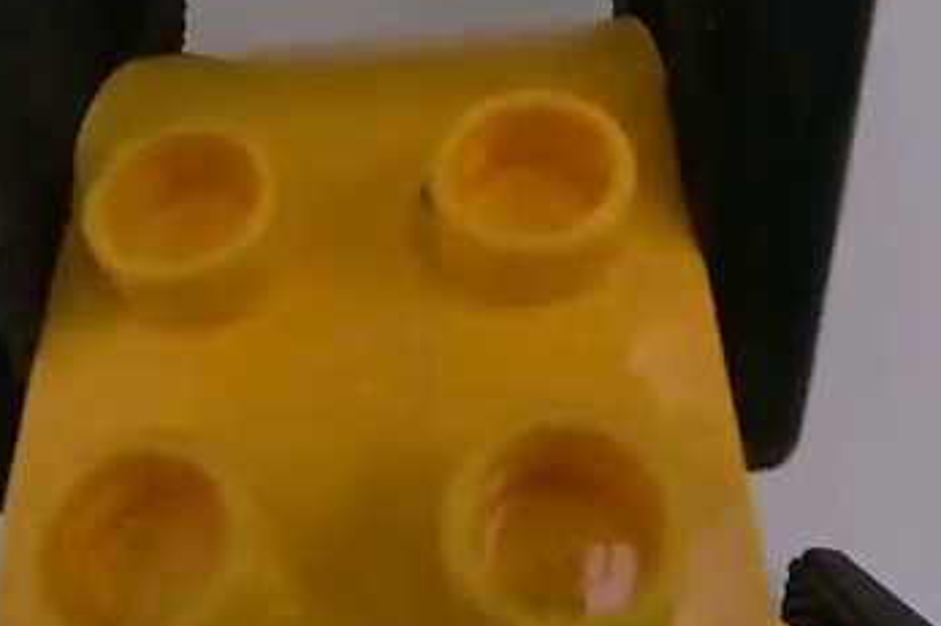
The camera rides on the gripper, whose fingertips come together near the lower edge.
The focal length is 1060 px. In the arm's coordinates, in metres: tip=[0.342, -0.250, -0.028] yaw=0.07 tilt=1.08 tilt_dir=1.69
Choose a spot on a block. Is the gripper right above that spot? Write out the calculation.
Block: pixel (367, 388)
Where the gripper would land: (449, 619)
Offset right in the image: about 0.000 m
Offset up in the image: about -0.001 m
Image right, in the arm's axes = (cos(yaw), sin(yaw)) = (cos(0.07), sin(0.07)) = (0.998, 0.070)
Image up, in the arm's axes = (-sin(yaw), cos(yaw)) = (-0.070, 0.998)
Move = offset right * image right + offset up * image up = 0.000 * (0.998, 0.070) + (-0.001) * (-0.070, 0.998) = (0.000, -0.001) m
New position = tip + move = (0.342, -0.250) + (0.000, -0.001) = (0.342, -0.251) m
Length of the move = sqrt(0.000^2 + (-0.001)^2) = 0.001 m
Lined up (within 0.02 m)? 0.001 < 0.02, so yes
